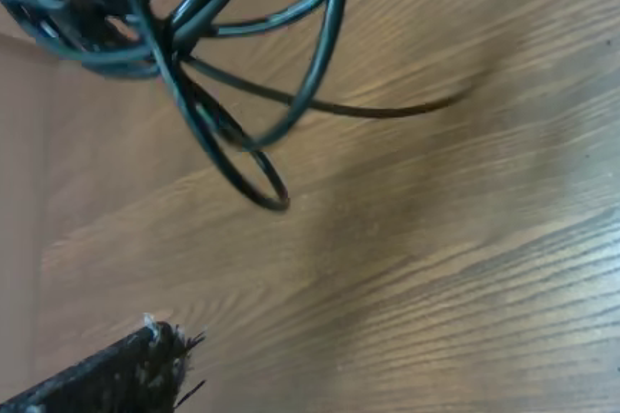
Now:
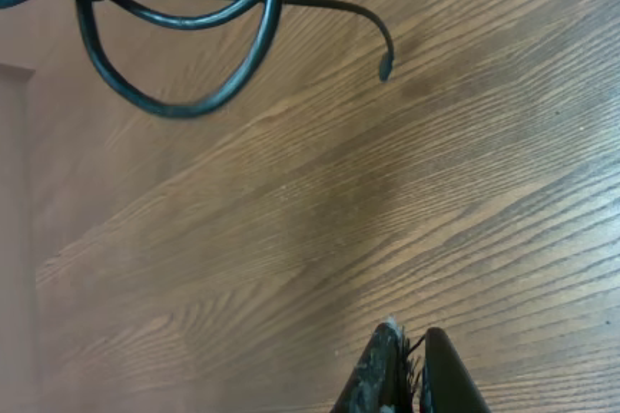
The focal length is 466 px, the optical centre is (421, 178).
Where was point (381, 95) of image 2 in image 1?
[412, 118]
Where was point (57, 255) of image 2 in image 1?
[67, 238]
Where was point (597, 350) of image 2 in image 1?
[606, 396]
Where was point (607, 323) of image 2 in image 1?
[619, 370]
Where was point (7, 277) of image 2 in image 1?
[15, 253]
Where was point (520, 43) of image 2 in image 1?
[556, 84]
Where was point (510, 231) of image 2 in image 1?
[529, 266]
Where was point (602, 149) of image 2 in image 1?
out of view
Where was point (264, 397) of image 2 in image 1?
[260, 404]
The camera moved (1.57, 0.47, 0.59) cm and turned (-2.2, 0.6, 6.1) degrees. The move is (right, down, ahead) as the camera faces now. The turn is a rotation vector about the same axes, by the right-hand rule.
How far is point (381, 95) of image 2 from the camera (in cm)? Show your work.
Match in image 1: (412, 118)
Lens distortion: small
Corrected for the turn = (412, 118) rotated by (2.2, -0.6, -6.1) degrees = (400, 101)
Parallax in x = 400 - 381 = 19 px
Pixels from centre = 400 - 421 = -21 px
Depth = (focal length · move right - pixels from centre · move ahead) / parallax = (466 · 1.57 - (-21) · 0.59) / 19 = (731.62 - (-12.39)) / 19 = 744.01 / 19 = 39.2 cm
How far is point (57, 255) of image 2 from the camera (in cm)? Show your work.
Match in image 1: (67, 238)
Lens distortion: small
Corrected for the turn = (67, 238) rotated by (2.2, -0.6, -6.1) degrees = (69, 258)
Parallax in x = 69 - 57 = 12 px
Pixels from centre = 69 - 421 = -352 px
Depth = (focal length · move right - pixels from centre · move ahead) / parallax = (466 · 1.57 - (-352) · 0.59) / 12 = (731.62 - (-207.68)) / 12 = 939.3 / 12 = 78.3 cm
